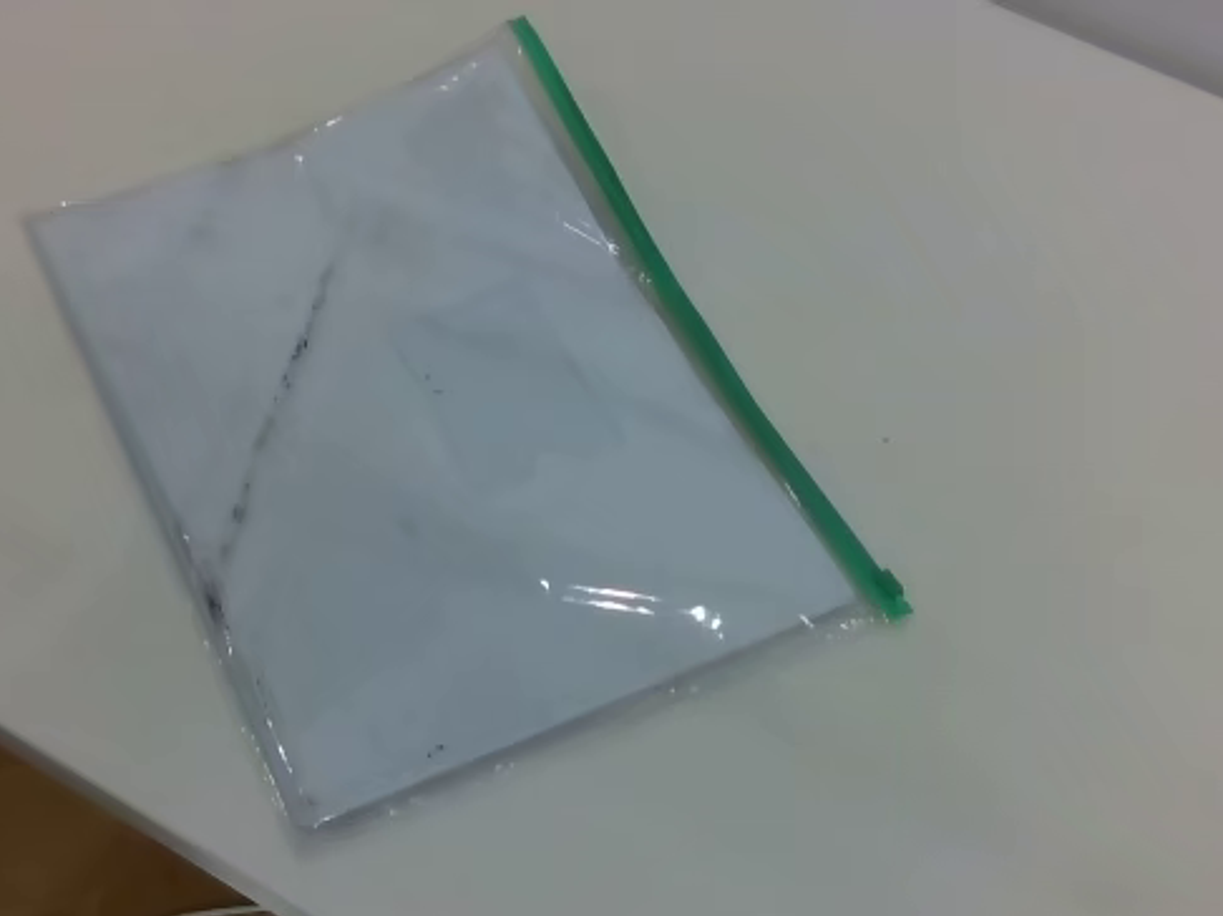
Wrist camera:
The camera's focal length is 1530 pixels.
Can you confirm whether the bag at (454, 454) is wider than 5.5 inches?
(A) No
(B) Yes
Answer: B
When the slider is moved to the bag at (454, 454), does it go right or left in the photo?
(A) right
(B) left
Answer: B
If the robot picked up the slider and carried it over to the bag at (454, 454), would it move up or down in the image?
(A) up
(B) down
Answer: A
